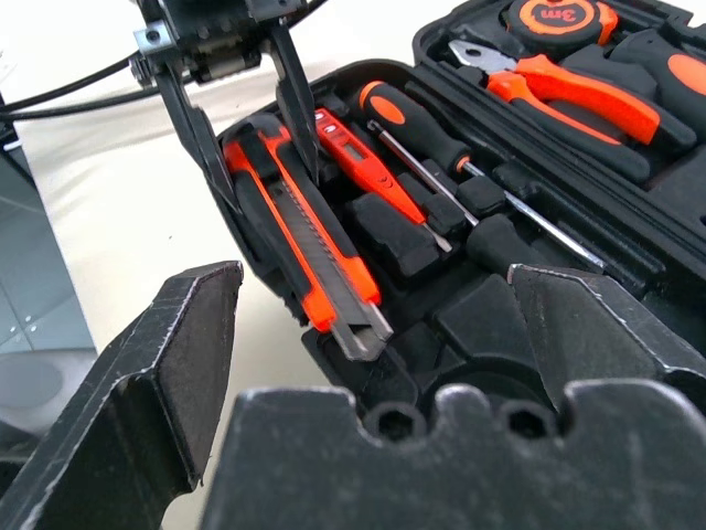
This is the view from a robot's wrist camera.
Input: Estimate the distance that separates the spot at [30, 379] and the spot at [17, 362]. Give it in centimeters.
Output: Roughly 2 cm
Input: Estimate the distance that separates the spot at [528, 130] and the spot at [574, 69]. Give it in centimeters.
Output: Roughly 6 cm
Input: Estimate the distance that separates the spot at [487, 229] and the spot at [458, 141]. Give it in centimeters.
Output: Roughly 6 cm
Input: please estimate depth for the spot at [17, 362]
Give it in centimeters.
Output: Roughly 36 cm
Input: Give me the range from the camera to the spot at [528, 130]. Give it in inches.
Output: Roughly 9 in
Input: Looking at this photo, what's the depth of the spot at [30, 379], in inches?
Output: Roughly 14 in
